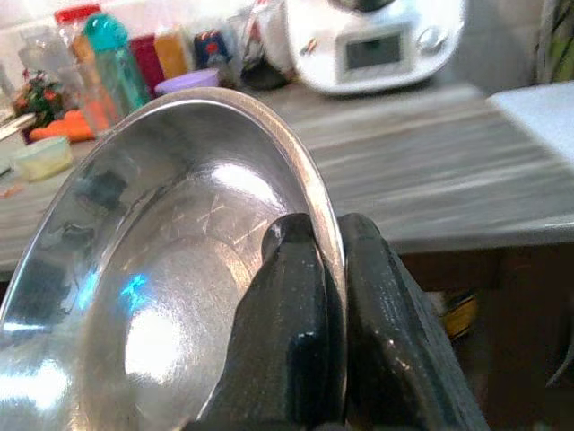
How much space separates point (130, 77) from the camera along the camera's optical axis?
677mm

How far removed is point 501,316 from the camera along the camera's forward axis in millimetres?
328

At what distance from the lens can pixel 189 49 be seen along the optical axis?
0.843 metres

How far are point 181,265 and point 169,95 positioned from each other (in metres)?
0.068

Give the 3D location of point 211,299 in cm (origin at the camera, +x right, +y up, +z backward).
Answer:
(-2.8, -3.3, -13.5)

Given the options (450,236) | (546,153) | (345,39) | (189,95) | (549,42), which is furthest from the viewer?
(549,42)

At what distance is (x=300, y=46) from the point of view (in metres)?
0.608

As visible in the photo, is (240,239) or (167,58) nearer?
(240,239)

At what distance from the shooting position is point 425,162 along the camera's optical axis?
14.53 inches

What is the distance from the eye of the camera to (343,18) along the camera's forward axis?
1.937 feet

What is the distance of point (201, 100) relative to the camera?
0.394 feet

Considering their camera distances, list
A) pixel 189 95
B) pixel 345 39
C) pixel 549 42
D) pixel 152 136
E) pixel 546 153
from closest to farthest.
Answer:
pixel 189 95 → pixel 152 136 → pixel 546 153 → pixel 345 39 → pixel 549 42

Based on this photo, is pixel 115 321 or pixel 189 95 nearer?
pixel 189 95

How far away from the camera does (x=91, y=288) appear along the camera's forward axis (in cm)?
17.0

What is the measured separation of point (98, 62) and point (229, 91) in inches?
25.52

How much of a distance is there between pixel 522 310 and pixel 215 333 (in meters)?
0.300

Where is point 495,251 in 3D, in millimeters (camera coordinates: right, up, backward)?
(156, -31, -273)

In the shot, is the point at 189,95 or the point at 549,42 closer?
the point at 189,95

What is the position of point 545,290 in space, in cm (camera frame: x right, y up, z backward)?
(21.0, -6.5, -29.5)

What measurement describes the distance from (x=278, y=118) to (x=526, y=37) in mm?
972

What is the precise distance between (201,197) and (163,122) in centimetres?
3.5

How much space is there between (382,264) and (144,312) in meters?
0.122

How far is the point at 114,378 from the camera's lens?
152mm
